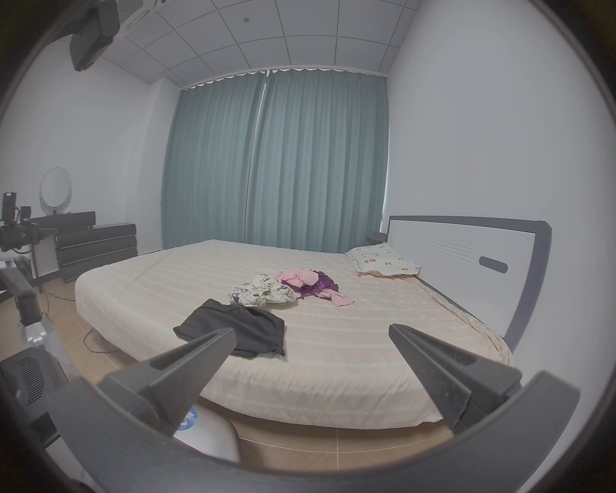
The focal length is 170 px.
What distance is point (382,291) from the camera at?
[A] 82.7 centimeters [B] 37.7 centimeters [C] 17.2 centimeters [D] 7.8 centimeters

A

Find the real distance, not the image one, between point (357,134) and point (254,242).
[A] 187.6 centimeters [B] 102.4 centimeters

A

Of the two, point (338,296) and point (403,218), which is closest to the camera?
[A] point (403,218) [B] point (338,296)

B

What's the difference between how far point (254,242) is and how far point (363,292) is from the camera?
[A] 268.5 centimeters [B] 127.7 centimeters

B

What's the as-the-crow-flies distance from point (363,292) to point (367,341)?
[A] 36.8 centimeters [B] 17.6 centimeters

A

